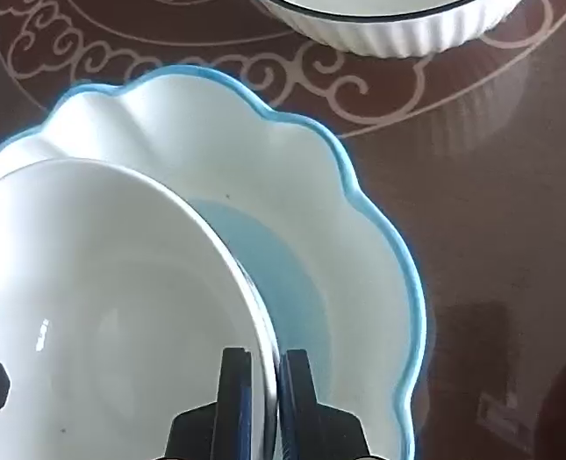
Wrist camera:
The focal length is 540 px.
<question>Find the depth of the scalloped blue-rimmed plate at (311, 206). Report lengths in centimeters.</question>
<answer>about 15.9 cm</answer>
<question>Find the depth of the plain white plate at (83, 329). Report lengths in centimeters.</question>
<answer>about 15.4 cm</answer>
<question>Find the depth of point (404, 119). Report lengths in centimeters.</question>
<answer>about 19.0 cm</answer>
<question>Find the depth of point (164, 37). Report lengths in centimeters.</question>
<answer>about 23.1 cm</answer>
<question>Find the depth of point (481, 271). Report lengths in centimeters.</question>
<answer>about 17.2 cm</answer>
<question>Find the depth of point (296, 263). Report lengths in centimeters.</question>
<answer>about 18.0 cm</answer>
